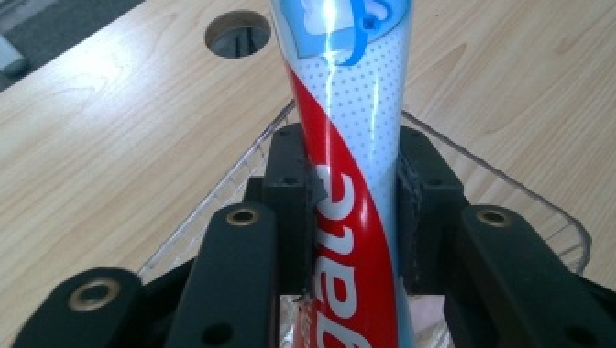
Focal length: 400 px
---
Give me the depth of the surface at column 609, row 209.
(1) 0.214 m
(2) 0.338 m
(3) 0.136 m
1

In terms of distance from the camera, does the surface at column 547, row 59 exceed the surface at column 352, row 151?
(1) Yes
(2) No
1

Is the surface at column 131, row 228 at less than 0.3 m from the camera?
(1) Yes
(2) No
1

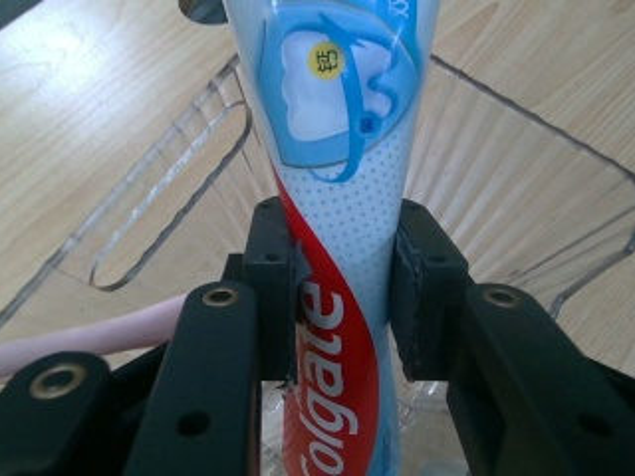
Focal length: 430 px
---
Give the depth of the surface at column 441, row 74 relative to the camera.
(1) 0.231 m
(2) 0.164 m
1

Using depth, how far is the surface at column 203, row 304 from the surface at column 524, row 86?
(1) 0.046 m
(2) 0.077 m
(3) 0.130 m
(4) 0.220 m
4

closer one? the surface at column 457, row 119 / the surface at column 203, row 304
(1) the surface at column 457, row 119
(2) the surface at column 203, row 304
2

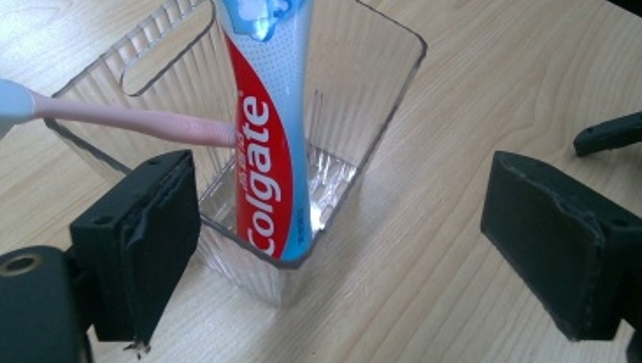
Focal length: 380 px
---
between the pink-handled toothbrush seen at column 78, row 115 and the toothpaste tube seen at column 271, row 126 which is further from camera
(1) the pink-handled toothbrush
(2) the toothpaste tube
2

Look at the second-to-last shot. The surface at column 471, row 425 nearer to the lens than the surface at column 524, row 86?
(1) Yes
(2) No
1

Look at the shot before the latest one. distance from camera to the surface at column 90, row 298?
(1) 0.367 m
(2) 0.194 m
2

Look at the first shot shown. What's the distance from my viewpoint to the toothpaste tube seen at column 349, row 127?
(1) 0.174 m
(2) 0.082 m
2

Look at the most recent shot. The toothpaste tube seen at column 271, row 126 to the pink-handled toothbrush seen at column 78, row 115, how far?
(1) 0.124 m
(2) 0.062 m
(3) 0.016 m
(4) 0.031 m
2

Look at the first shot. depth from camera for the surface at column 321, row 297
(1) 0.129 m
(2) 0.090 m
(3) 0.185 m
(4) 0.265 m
2

